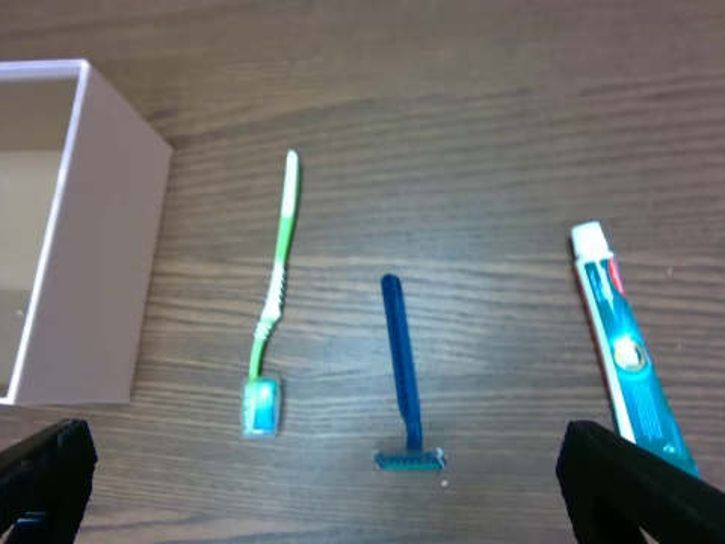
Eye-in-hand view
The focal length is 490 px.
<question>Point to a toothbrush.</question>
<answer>(275, 295)</answer>
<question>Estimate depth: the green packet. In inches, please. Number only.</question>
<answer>no green packet in view</answer>
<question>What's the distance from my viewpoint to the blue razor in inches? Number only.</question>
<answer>11.7</answer>
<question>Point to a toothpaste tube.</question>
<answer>(627, 355)</answer>
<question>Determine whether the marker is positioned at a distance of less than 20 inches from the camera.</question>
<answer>can't see any marker</answer>
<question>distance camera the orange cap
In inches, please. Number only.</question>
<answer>not in the image</answer>
